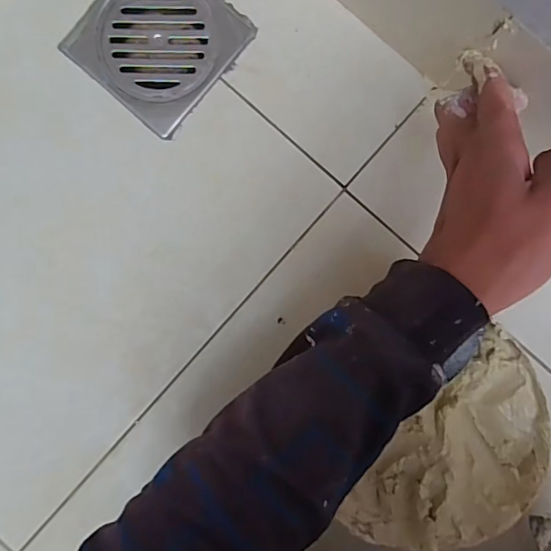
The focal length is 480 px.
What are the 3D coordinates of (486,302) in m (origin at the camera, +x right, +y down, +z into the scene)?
(0.100, 0.012, 0.234)

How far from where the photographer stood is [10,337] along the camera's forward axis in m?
0.410

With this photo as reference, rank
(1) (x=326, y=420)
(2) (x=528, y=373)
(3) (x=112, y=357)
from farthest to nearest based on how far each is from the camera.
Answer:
(3) (x=112, y=357) → (2) (x=528, y=373) → (1) (x=326, y=420)

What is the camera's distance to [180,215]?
39.1cm

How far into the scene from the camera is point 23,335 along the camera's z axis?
0.409 meters

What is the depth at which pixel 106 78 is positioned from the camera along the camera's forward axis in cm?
38.0

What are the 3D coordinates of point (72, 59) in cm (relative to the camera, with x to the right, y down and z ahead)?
(-16.6, -17.7, 37.8)

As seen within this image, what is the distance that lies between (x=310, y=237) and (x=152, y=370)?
0.550ft

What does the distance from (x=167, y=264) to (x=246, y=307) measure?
0.073 meters

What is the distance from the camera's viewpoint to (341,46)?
0.366 metres

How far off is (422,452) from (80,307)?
293 mm

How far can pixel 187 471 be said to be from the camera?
0.841ft

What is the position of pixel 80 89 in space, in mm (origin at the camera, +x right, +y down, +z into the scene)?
(-160, -153, 382)

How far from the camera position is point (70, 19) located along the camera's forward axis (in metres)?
0.373

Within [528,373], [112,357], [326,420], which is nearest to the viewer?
[326,420]

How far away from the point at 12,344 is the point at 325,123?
12.39 inches

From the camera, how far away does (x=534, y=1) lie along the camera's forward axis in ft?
0.783

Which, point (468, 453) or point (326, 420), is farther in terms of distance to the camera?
point (468, 453)

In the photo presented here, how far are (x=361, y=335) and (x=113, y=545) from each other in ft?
0.510

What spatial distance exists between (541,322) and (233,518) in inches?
11.39

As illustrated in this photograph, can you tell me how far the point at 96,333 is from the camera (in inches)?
16.00

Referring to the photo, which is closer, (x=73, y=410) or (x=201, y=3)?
(x=201, y=3)

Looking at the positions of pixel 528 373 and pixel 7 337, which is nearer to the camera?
pixel 528 373
